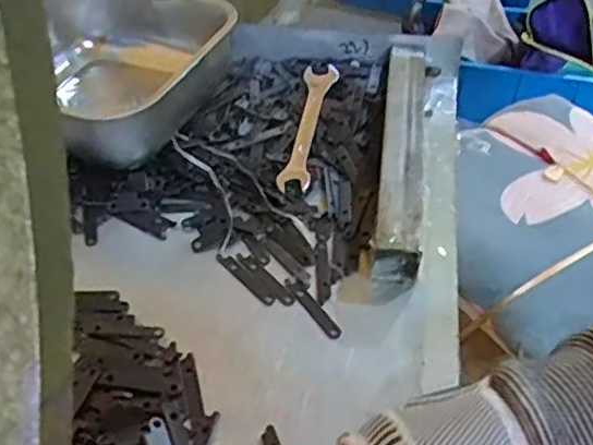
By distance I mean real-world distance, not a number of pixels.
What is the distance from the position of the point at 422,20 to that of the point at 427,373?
5.634ft

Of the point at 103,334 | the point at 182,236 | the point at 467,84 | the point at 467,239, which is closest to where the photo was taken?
the point at 103,334

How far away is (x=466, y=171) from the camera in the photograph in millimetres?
940

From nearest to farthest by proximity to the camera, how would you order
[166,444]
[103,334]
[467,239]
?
[166,444], [103,334], [467,239]

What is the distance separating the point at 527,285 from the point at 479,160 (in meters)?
0.193

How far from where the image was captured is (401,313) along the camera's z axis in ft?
1.513

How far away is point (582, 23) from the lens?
183.0 cm

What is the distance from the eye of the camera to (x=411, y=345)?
440mm

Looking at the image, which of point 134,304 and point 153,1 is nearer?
point 134,304

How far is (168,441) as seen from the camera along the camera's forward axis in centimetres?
39.3

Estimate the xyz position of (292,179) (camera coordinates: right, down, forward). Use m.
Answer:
(-0.003, -0.031, 0.541)

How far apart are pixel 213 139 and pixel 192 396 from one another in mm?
227

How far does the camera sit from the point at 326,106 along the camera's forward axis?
0.598 metres

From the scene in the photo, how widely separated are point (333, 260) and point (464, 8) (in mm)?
1611

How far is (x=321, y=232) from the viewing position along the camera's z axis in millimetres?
511

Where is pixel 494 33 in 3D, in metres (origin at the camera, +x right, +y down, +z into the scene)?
(0.513, -0.490, 1.924)

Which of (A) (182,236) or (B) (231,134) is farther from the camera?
(B) (231,134)

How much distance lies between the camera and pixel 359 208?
52.4 cm

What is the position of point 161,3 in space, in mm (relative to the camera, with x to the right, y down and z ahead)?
(-114, -185, 623)

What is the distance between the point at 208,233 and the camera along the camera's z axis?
19.93 inches

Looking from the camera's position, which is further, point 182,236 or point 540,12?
point 540,12

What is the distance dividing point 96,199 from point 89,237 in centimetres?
3.5

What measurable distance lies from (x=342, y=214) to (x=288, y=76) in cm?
17.1
